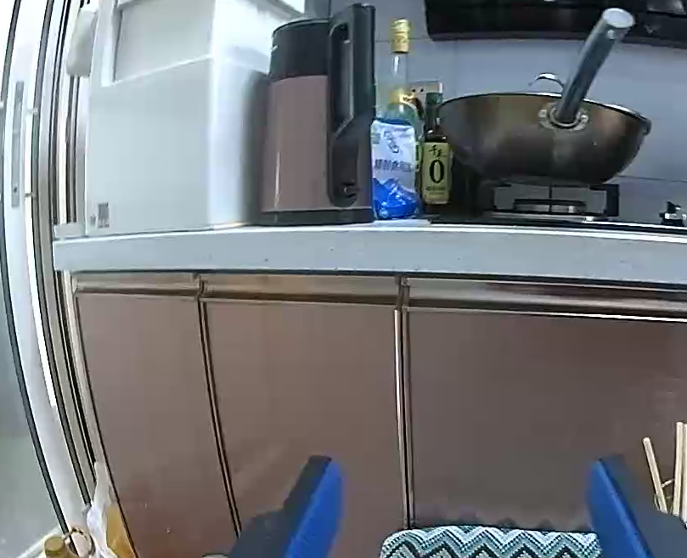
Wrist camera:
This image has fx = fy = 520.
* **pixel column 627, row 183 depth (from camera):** 0.927 m
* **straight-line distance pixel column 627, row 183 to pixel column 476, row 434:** 0.689 m
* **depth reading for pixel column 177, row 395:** 0.677 m
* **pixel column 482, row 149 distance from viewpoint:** 0.695 m
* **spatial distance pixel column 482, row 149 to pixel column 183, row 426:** 0.563 m
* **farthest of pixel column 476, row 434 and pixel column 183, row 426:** pixel column 183, row 426
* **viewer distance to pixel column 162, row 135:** 0.624 m
